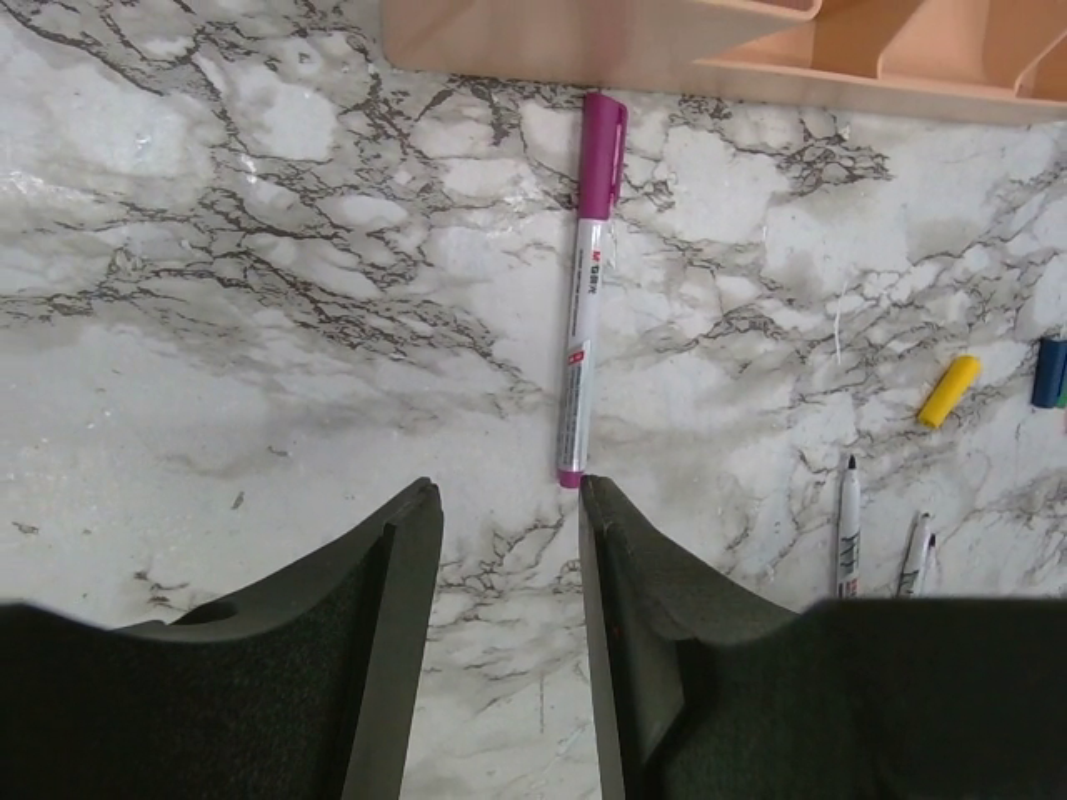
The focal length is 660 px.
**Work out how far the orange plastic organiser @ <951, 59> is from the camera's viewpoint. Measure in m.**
About 0.260 m

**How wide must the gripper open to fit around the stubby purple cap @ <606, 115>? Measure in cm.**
About 1.4 cm

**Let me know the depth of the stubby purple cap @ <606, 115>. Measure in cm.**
About 22.0 cm

